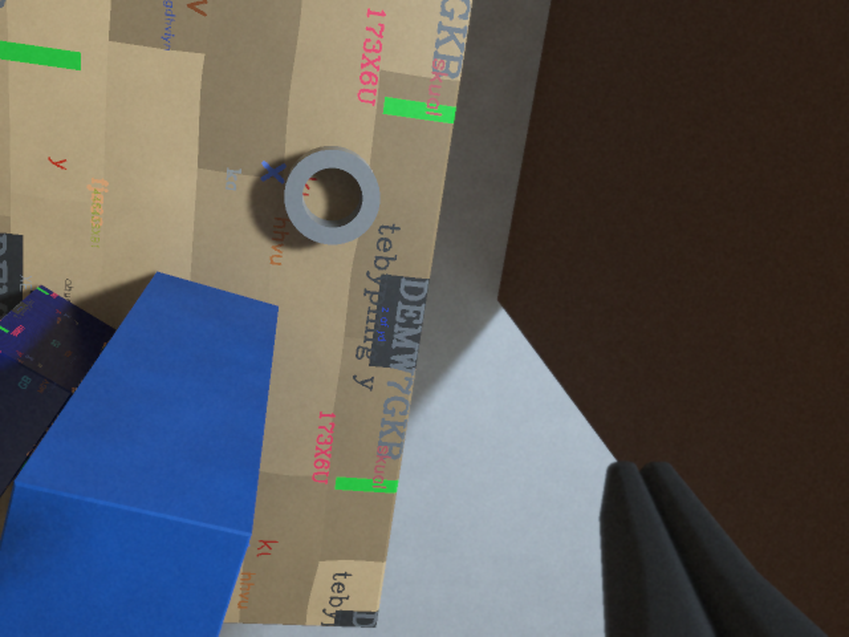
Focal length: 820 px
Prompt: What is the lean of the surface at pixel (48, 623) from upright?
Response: Roughly 90 deg.

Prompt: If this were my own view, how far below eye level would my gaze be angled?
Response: Roughly 70 deg.

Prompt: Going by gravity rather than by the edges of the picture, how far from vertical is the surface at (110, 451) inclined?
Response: Roughly 0 deg.

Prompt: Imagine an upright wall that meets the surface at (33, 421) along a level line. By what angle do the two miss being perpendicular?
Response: Roughly 0 deg.

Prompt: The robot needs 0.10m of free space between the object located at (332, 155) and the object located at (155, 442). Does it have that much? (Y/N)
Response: N.

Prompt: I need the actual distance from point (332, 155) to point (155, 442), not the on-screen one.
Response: Roughly 0.20m.

